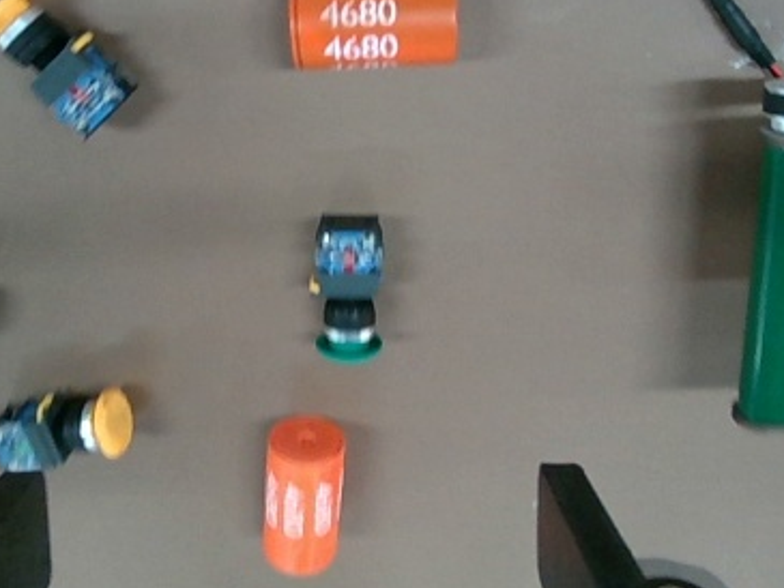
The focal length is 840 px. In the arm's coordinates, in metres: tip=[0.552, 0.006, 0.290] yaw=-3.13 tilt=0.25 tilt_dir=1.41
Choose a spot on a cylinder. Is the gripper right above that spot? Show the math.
Cylinder: at (303, 496)
Where the gripper would land: (353, 105)
Gap right in the picture ≈ -0.032 m
Gap up in the picture ≈ -0.219 m
Picture right, in the arm's axes = (cos(yaw), sin(yaw)) = (cos(-3.13), sin(-3.13)) = (-1.000, -0.012)
Picture up, in the arm's axes = (-sin(yaw), cos(yaw)) = (0.012, -1.000)
Move = gap right × picture right + gap up × picture up = -0.032 × (-1.000, -0.012) + (-0.219) × (0.012, -1.000) = (0.029, 0.219) m
New position = tip + move = (0.552, 0.006) + (0.029, 0.219) = (0.581, 0.225) m
Distance to move = √(0.029² + 0.219²) = 0.221 m
Lined up (within 0.02 m)? 0.221 ≥ 0.02, so no
